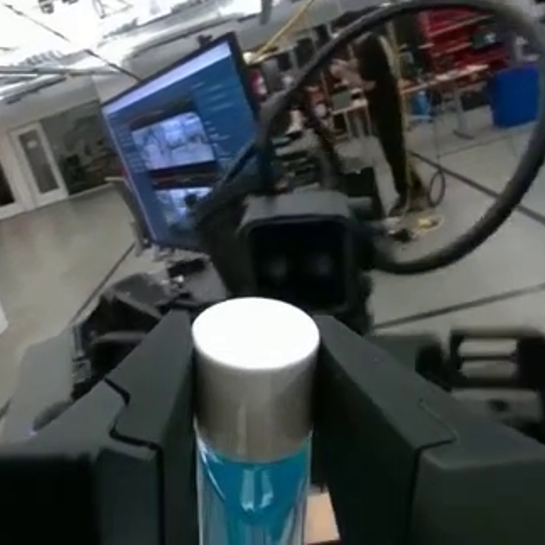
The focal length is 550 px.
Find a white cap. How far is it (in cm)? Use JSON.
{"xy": [253, 333], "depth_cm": 9.3}
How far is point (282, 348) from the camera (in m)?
0.089
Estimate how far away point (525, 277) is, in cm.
297.5
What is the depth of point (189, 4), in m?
5.720
